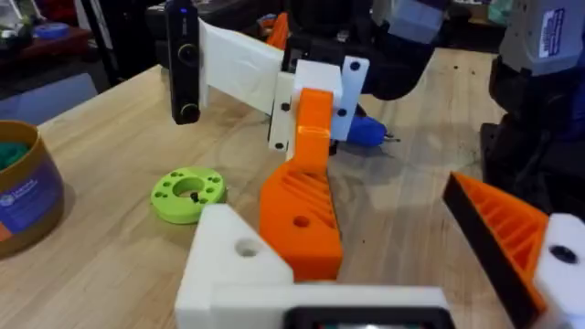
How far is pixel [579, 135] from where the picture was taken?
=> Pixel [579, 135] sits about 36.5 centimetres away.
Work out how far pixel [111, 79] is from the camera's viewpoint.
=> 230.0 centimetres from the camera.
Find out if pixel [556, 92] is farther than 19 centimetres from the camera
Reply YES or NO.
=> YES
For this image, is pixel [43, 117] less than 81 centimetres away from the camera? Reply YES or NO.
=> NO
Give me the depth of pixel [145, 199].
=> Roughly 41.7 centimetres.
